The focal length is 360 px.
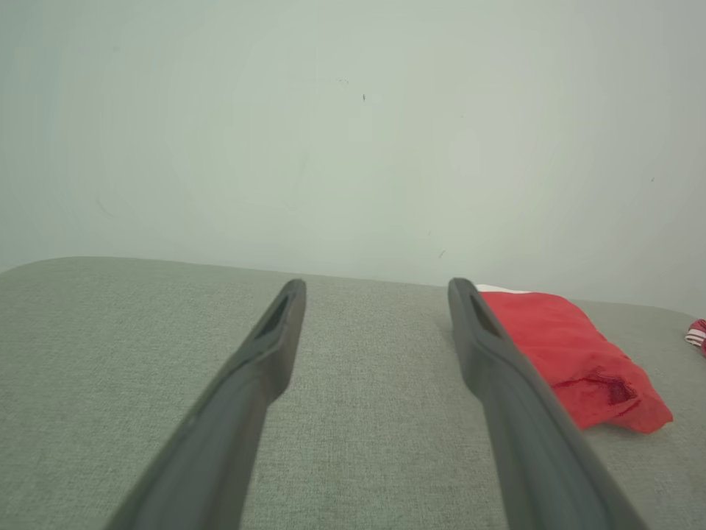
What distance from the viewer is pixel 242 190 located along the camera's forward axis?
611 mm

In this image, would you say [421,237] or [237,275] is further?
[421,237]

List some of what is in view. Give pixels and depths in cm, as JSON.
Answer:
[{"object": "folded red garment", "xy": [568, 358], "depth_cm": 27.6}, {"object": "grey cushion", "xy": [48, 382], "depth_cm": 26.9}]

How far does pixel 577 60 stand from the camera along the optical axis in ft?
1.829

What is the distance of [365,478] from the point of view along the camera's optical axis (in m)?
0.226

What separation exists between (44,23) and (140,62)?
14.0 cm

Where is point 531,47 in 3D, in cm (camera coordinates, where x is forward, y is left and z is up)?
(54.9, -28.4, 34.7)

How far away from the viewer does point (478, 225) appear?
65.4cm

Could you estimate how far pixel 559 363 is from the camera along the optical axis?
27.6 centimetres

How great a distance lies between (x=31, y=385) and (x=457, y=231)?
609 mm

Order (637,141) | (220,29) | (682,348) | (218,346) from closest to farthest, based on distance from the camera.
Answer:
(218,346) < (682,348) < (220,29) < (637,141)

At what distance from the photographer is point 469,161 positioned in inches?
24.06

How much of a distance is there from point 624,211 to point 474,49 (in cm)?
42.7

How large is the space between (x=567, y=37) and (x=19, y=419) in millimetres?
802

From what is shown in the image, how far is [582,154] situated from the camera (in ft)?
2.016

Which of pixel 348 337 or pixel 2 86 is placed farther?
pixel 2 86

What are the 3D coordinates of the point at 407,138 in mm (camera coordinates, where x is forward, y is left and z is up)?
(593, -91, 210)

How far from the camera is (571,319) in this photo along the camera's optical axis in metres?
0.344
